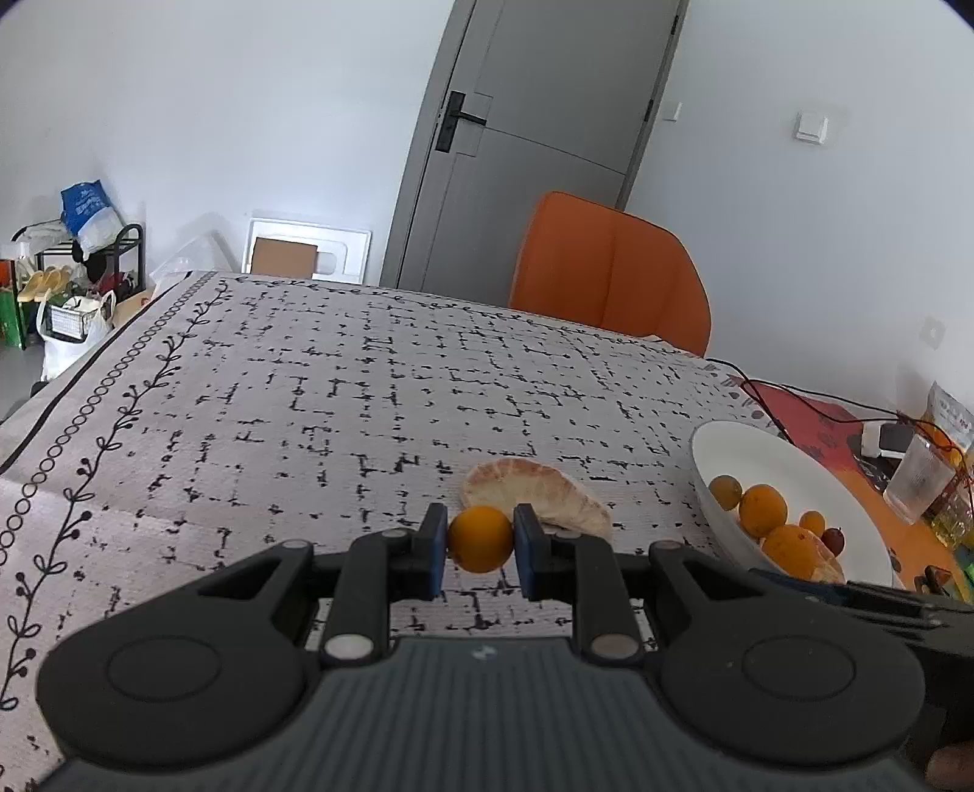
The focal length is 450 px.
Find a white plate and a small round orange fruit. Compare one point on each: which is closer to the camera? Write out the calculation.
White plate: at (742, 452), depth ≈ 33.7 cm
Small round orange fruit: at (481, 534), depth ≈ 12.8 cm
Depths: 12.8 < 33.7
Answer: small round orange fruit
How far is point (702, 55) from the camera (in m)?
1.151
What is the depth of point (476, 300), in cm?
179.0
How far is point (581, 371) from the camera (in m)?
0.432
